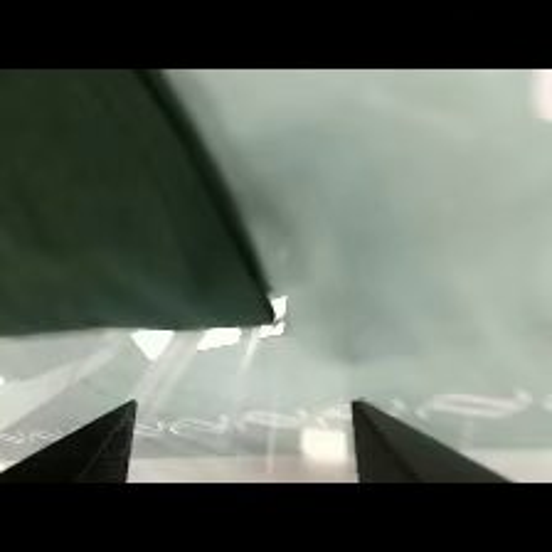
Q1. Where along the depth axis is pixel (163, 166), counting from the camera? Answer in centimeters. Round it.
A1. 17 centimeters

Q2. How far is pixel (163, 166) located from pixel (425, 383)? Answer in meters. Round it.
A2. 0.11 meters

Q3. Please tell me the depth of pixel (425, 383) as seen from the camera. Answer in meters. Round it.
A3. 0.19 meters

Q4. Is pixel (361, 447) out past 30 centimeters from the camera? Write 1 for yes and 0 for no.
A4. 0

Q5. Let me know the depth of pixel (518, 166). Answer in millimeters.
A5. 133 millimeters

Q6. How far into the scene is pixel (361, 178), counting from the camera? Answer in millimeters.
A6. 149 millimeters

